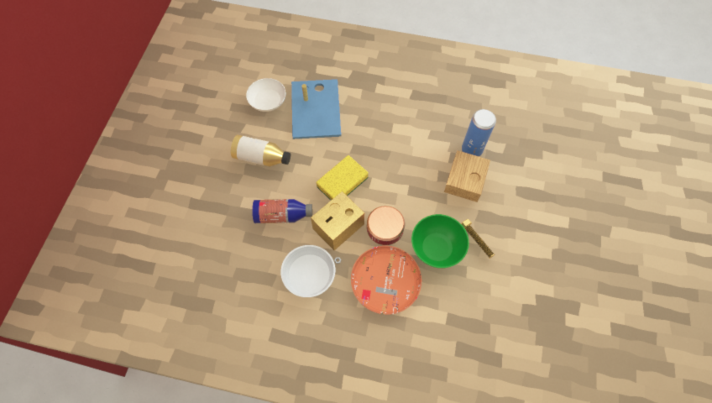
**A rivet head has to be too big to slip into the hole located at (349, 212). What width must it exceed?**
About 0.02 meters.

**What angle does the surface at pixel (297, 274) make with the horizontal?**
About 0 degrees.

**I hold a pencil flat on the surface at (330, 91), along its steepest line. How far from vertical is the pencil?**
About 90 degrees.

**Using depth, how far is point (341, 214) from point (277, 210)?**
About 0.14 meters.

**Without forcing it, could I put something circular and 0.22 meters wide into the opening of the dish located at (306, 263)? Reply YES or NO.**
NO.

